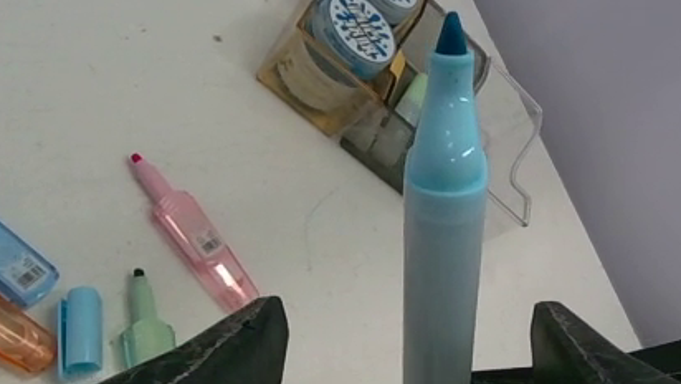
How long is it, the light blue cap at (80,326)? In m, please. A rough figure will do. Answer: Roughly 0.04 meters.
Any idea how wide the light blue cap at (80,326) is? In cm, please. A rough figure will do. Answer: Roughly 2 centimeters.
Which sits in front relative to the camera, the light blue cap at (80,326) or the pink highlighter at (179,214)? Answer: The light blue cap.
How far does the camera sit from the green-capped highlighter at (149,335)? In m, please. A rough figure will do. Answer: Roughly 0.34 meters.
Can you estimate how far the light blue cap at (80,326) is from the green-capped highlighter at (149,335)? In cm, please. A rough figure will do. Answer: Roughly 4 centimeters.
